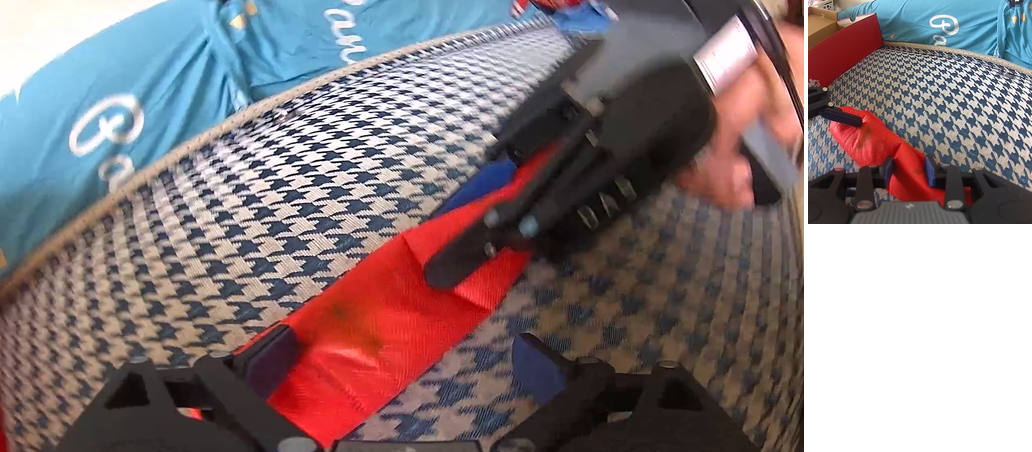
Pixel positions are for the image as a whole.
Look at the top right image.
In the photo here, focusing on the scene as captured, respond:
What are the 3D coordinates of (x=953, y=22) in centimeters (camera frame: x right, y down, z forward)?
(8.6, -22.2, 32.2)

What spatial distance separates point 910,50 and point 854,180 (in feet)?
1.30

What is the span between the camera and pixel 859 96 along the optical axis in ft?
0.96

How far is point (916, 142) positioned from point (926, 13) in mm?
346

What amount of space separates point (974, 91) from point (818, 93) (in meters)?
0.24

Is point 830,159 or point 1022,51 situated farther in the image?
point 1022,51

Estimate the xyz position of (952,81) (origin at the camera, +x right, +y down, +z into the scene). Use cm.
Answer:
(6.0, -5.6, 27.2)

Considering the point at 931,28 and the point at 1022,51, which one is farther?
the point at 931,28

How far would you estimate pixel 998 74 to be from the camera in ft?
0.91

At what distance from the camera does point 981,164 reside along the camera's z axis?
6.38 inches

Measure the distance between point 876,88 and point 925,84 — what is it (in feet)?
0.33

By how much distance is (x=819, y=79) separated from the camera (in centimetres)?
31.2

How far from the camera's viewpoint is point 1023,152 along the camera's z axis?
6.28 inches

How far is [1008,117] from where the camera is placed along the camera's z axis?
0.20 meters

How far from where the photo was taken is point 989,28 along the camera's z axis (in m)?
0.28

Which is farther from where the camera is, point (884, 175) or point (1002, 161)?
point (1002, 161)

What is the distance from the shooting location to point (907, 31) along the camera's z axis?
1.342 feet

